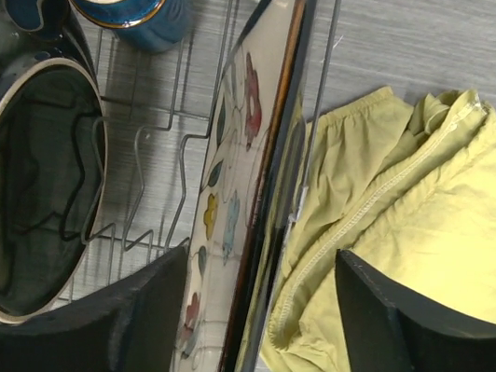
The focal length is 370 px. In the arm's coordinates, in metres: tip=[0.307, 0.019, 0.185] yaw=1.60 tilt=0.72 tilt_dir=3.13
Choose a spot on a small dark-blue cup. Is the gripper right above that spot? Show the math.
Small dark-blue cup: at (150, 18)
Going straight down, the gripper lands at: (256, 202)
Error right in the picture ≈ -0.062 m
Error up in the picture ≈ 0.118 m
Picture right, in the arm's axes = (cos(yaw), sin(yaw)) = (cos(1.60), sin(1.60)) = (-0.029, 1.000)
Picture up, in the arm's axes = (-sin(yaw), cos(yaw)) = (-1.000, -0.029)
Move = error right * picture right + error up * picture up = -0.062 * (-0.029, 1.000) + 0.118 * (-1.000, -0.029) = (-0.116, -0.065) m
Target = tip + move = (0.307, 0.019) + (-0.116, -0.065) = (0.191, -0.046) m
Distance to move = sqrt((-0.116)^2 + (-0.065)^2) = 0.133 m
Lined up (within 0.02 m)? 0.133 >= 0.02, so no
